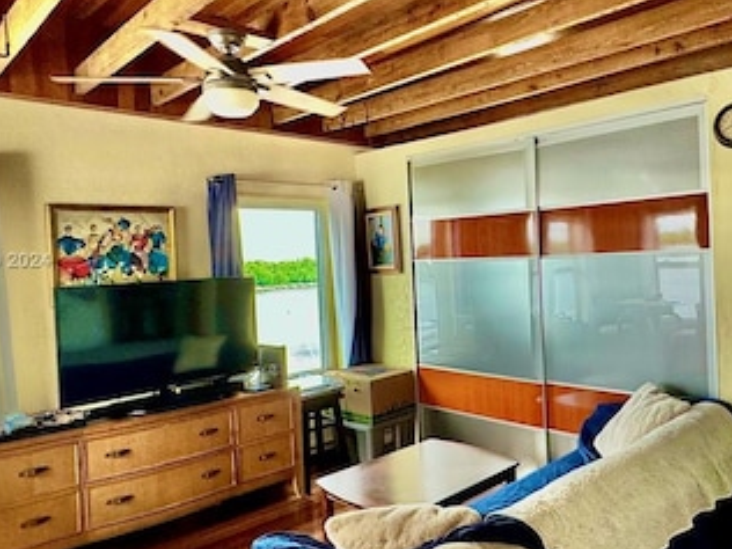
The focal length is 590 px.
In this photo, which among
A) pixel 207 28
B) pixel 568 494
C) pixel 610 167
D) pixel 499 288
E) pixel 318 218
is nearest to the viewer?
pixel 568 494

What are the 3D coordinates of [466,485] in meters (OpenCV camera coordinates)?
(0.51, 1.00, 2.79)

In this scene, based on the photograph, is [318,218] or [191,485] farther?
[318,218]

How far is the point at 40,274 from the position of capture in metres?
3.78

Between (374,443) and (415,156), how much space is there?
2128 millimetres

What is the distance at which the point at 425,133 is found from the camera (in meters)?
5.00

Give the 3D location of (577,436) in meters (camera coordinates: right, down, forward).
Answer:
(1.27, 0.96, 3.32)

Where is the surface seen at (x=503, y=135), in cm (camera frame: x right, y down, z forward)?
(93, -91, 373)

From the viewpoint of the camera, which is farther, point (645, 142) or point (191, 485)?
point (191, 485)

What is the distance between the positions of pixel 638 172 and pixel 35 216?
3350 millimetres

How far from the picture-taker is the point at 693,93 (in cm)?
273

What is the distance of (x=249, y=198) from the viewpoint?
14.8 ft

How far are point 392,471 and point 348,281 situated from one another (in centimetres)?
198

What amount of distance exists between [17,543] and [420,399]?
243 centimetres

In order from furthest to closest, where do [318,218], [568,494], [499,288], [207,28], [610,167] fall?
1. [318,218]
2. [499,288]
3. [610,167]
4. [207,28]
5. [568,494]

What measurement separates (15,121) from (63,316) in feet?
3.60

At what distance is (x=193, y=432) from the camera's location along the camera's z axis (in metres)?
3.71

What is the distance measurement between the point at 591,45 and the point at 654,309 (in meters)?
1.46

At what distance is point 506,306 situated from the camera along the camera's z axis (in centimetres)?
384

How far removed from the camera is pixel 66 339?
357cm

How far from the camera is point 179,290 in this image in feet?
12.8

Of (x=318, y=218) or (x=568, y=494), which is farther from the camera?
(x=318, y=218)

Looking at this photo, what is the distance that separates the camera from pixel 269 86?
265cm
